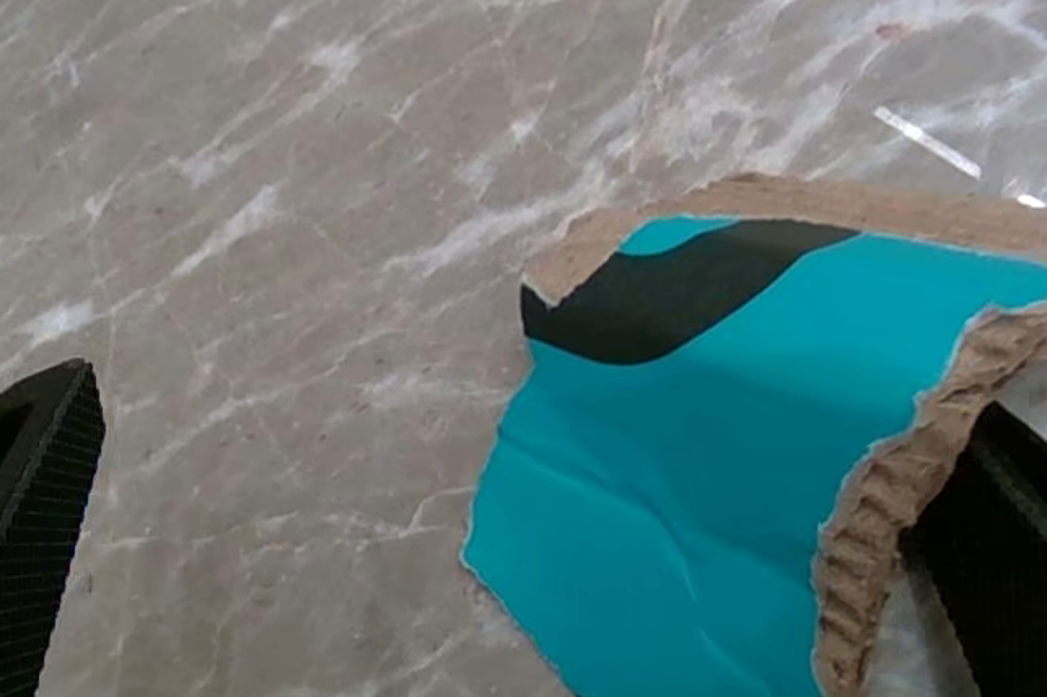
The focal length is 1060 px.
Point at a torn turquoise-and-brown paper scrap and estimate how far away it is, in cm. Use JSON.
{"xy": [784, 324], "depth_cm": 10.6}
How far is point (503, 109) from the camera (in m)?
0.179
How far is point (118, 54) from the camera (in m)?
0.230
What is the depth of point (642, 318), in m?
0.119
